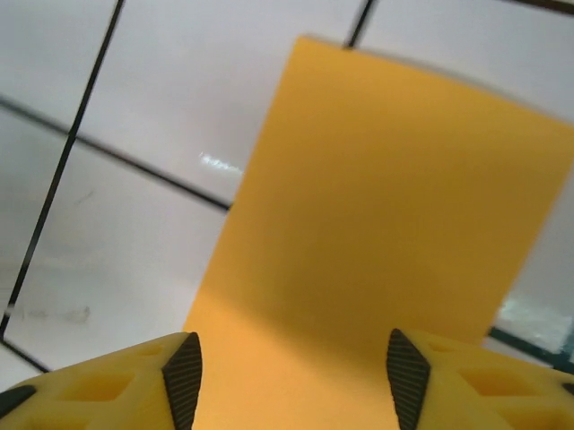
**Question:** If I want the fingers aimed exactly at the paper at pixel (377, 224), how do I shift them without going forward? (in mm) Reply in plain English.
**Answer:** Needs 29 millimeters right and 17 millimeters up to point at the paper at pixel (377, 224).

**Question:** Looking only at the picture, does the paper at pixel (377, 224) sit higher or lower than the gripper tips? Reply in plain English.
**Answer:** In the picture, the paper at pixel (377, 224) appears higher than the gripper tips.

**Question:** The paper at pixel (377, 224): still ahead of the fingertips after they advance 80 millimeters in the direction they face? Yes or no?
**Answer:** no

